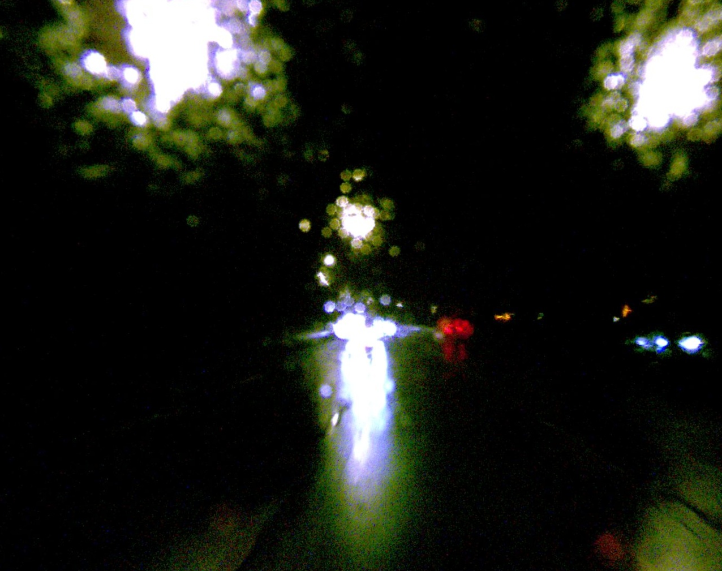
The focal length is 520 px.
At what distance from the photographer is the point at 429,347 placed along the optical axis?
30289mm

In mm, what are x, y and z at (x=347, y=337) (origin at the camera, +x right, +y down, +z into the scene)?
(-1088, 4371, 43564)

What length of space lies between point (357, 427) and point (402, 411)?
148 cm

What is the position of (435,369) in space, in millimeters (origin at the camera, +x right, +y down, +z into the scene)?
(2501, 2794, 16937)

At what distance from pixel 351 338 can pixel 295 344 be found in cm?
1164

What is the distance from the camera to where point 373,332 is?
39.3 m

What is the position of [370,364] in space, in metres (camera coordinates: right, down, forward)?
(0.39, 3.06, 19.93)

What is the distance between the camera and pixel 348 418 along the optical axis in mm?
8977

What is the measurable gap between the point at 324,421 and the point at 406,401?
2.14m

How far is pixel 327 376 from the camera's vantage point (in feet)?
53.1

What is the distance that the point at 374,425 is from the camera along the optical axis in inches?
324

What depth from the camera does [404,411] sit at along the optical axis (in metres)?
9.41

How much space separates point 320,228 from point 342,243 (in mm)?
6670

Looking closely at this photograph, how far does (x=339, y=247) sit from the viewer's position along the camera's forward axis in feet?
105

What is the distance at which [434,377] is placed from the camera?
14.7m

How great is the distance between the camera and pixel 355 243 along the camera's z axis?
3083 centimetres
